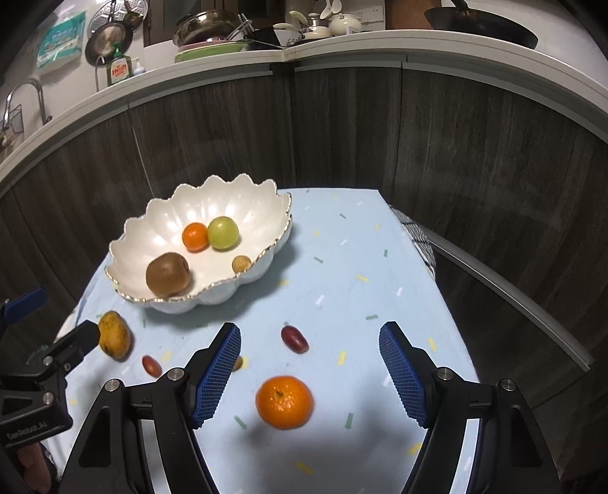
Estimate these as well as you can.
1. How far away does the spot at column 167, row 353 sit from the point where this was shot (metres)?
0.219 metres or so.
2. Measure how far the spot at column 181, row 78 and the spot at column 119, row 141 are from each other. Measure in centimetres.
21.1 centimetres or so.
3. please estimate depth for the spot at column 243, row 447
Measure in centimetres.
I'd say 14.4 centimetres.
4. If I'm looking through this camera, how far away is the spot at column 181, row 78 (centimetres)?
Close to 41.7 centimetres.
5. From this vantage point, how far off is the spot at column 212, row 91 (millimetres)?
About 486 millimetres.
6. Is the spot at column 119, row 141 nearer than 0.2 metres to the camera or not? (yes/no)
No
